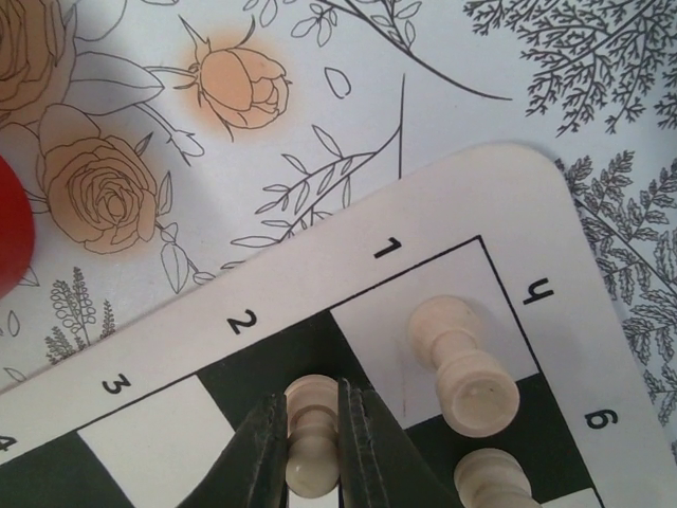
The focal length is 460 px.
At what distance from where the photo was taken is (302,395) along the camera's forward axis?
0.330 feet

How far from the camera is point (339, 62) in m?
0.093

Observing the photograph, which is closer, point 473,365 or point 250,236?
point 473,365

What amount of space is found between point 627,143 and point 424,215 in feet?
0.146

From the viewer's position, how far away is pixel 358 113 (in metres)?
0.095

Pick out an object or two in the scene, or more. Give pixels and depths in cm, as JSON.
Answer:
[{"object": "pale cream pawn", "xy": [313, 457], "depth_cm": 8.3}, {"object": "pale rook", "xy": [463, 364], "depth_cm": 8.0}]

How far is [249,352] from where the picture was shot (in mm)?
108

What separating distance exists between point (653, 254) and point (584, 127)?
0.109ft

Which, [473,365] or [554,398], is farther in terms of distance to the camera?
[554,398]

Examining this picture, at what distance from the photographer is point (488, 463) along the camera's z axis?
11.2 centimetres

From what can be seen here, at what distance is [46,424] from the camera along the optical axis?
11.2 centimetres

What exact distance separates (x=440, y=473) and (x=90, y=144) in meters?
0.116

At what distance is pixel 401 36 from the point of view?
0.301 ft

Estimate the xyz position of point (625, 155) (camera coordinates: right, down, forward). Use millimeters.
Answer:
(60, -21, 99)

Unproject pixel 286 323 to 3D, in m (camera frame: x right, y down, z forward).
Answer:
(-0.012, 0.016, 0.106)

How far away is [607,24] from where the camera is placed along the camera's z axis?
92 mm
